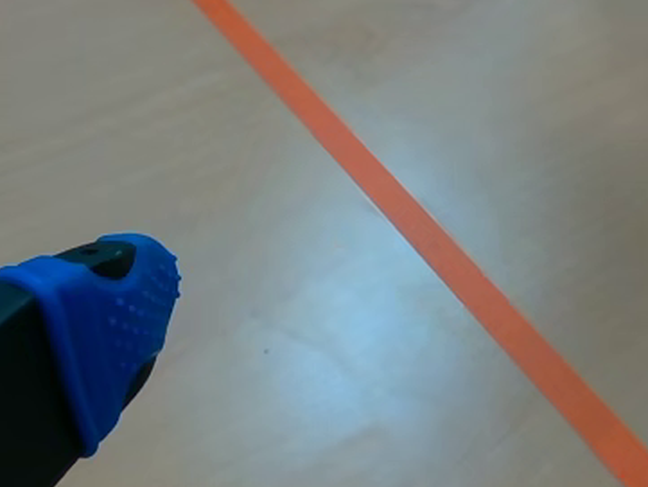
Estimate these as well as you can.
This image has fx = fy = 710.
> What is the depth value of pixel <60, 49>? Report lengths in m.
0.442 meters
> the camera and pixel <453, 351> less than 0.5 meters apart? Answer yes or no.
yes
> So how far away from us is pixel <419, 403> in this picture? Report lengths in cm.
30.5 centimeters
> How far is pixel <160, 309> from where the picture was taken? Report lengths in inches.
4.3 inches
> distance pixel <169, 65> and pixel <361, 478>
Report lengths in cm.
27.0 centimeters
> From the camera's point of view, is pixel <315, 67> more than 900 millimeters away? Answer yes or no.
no
